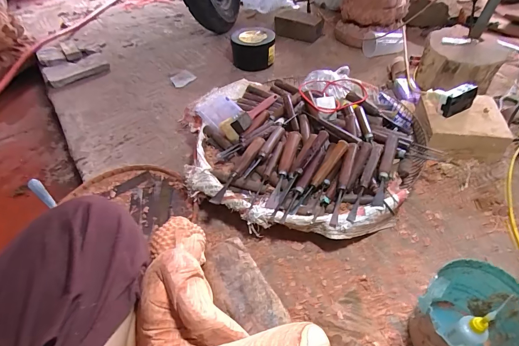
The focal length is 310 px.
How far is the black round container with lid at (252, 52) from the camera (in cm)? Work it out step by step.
Endpoints: (231, 49), (274, 49)
Physical size: about 14.8 cm
Apparent size = 274 - 231 = 43 px
Distance = focal length * physical size / apparent size = 310 * 14.8 / 43 = 106.7 cm
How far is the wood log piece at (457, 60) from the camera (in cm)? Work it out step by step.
Endpoints: (420, 59), (507, 59)
Physical size: about 24.2 cm
Apparent size = 507 - 420 = 87 px
Distance = focal length * physical size / apparent size = 310 * 24.2 / 87 = 86.2 cm
